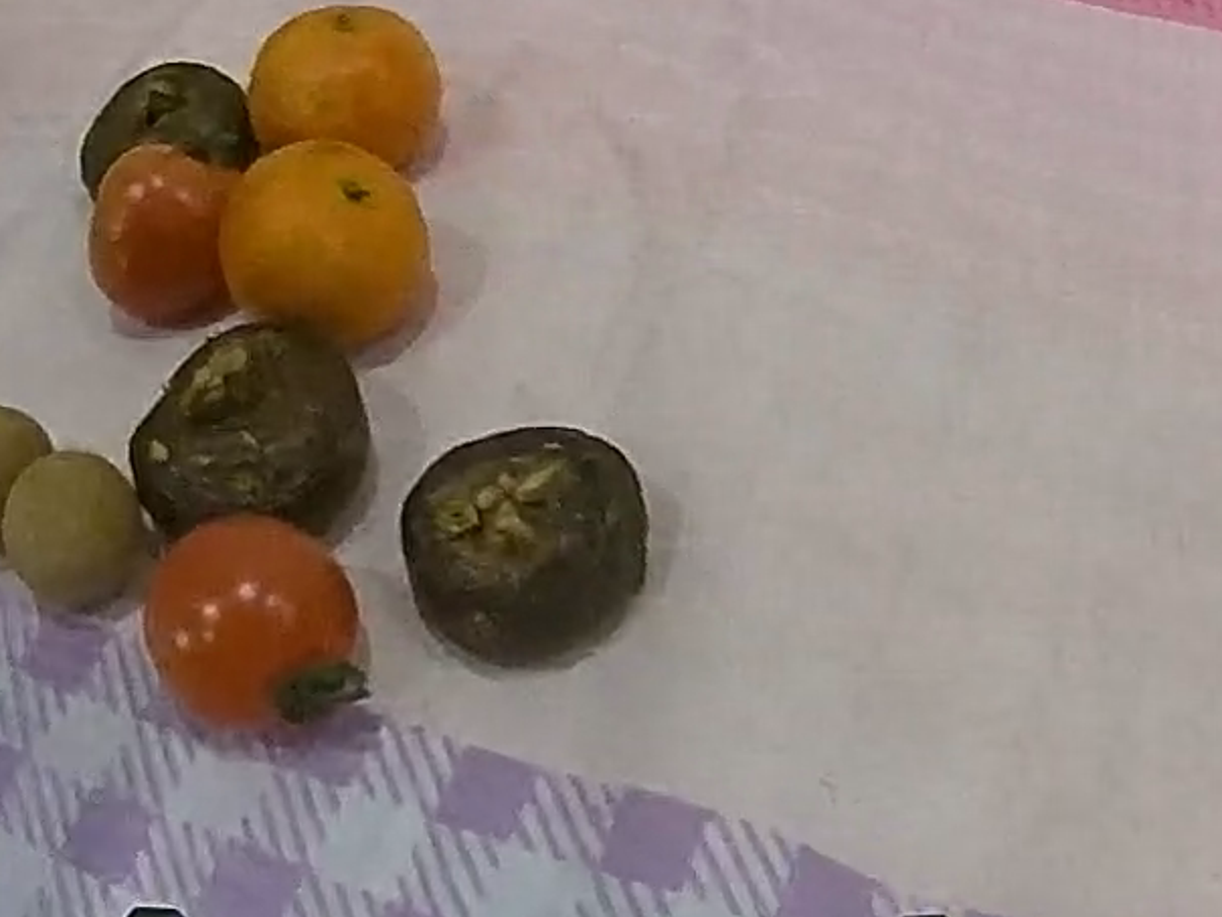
the red tomato near [251, 610] width	3 centimeters
Euclidean distance the red tomato near [251, 610] to the orange fruit near [320, 243]	7 centimeters
the orange fruit near [320, 243] camera depth	20 centimeters
the red tomato near [251, 610] depth value	17 centimeters
